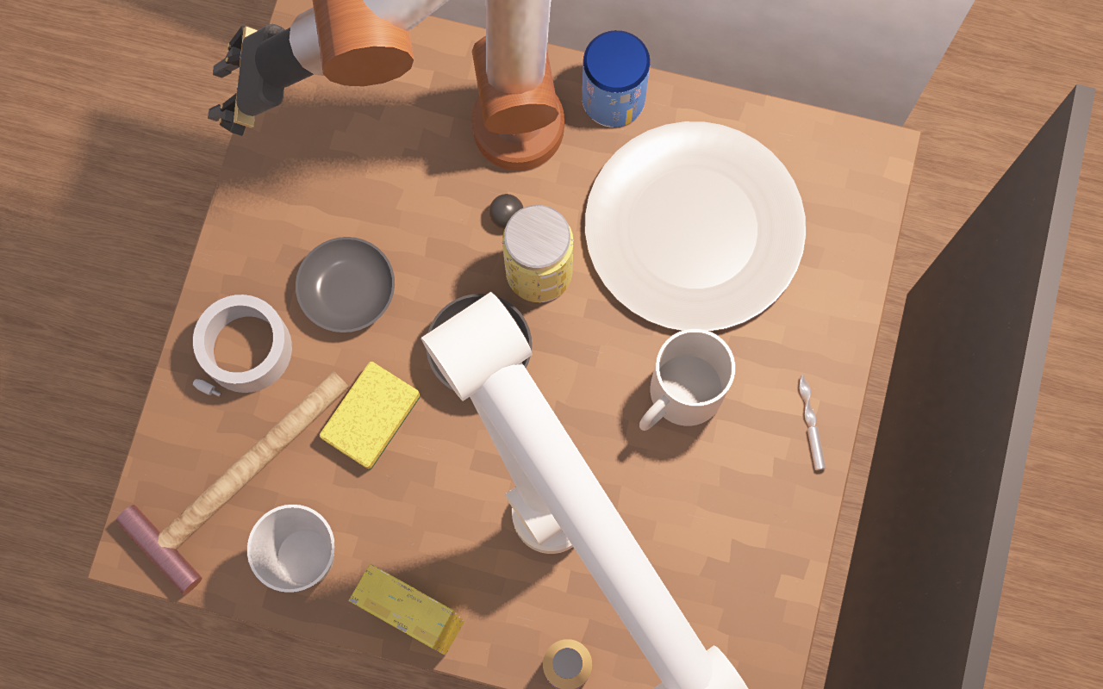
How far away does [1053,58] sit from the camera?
247.7 cm

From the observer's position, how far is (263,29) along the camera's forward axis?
4.824 feet

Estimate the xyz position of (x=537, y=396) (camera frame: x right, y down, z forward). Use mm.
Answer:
(-12, 44, 1285)

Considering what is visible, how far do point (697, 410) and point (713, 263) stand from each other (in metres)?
0.206

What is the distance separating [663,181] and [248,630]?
98.3cm

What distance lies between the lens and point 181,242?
7.918 ft

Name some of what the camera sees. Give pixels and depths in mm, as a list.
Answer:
- plate (695, 226): 1747 mm
- jar (538, 253): 1605 mm

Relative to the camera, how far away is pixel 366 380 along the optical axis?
5.531 ft

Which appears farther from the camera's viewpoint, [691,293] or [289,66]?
[691,293]

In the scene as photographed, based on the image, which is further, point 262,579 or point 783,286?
point 783,286

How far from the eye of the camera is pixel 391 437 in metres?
1.686

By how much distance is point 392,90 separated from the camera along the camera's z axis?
1.794 metres

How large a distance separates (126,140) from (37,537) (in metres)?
0.643

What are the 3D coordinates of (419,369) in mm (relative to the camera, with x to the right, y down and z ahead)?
(-148, 28, 1713)

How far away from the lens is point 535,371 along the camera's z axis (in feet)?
5.616

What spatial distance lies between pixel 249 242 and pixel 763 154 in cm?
59.6

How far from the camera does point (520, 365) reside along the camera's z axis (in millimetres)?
1280

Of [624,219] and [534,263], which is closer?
[534,263]
